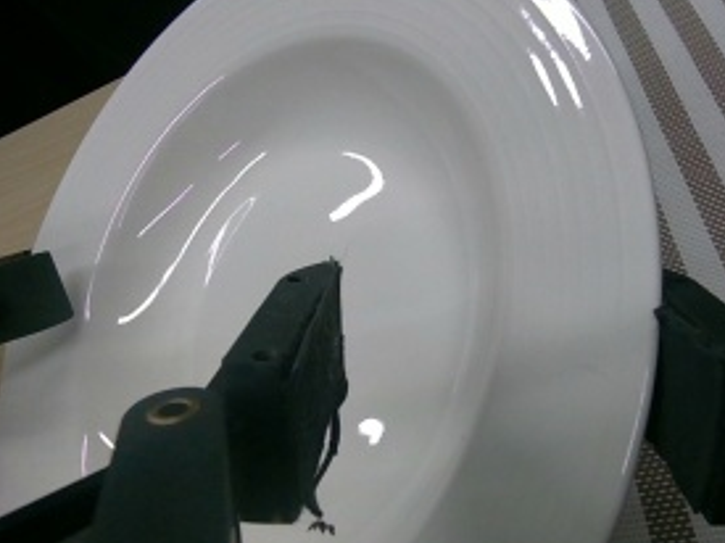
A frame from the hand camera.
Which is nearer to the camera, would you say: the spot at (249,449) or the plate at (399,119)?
the spot at (249,449)
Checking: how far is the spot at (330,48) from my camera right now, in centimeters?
Around 16.4 centimeters.
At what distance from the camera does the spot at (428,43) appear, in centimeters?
About 12.3 centimeters from the camera.
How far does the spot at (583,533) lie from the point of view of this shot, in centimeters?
Estimated at 7.2 centimeters.
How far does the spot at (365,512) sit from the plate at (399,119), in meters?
approx 0.098 meters
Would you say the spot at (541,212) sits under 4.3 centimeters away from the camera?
No
